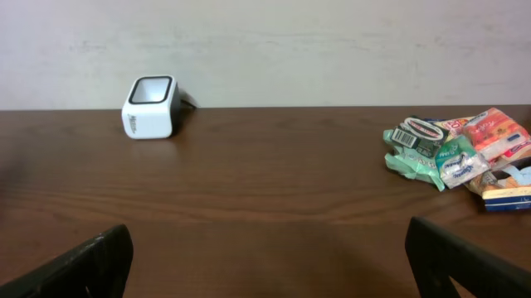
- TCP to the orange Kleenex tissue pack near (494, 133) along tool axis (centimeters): 26.2
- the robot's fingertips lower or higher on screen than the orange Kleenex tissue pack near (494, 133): lower
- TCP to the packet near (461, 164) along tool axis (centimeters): 24.2
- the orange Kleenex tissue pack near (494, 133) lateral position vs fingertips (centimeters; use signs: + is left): -30.8
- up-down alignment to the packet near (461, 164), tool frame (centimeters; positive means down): 9.5
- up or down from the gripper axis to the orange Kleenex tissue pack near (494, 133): down
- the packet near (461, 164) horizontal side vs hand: right
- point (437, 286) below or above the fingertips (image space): below
